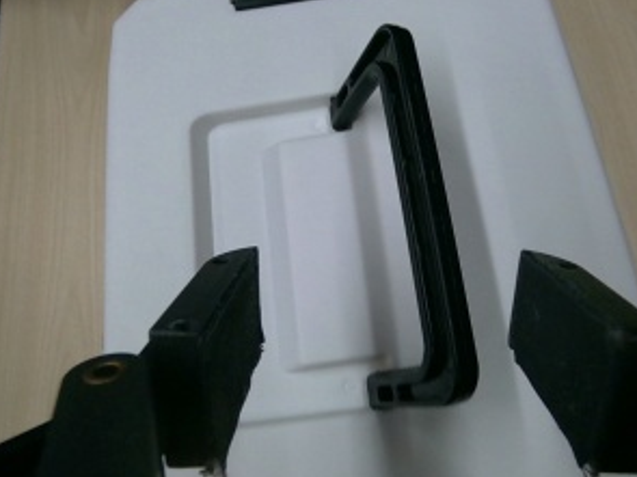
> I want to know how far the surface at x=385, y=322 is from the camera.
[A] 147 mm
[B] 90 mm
A
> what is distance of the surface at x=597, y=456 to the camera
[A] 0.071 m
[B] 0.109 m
A
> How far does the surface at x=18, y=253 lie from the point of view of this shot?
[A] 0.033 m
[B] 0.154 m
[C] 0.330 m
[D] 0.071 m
C
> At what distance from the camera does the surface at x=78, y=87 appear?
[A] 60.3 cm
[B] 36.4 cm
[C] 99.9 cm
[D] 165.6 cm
B
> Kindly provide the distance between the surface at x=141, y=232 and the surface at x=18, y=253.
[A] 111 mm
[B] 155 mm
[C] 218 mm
C
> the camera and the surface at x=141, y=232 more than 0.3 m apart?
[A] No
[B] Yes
A
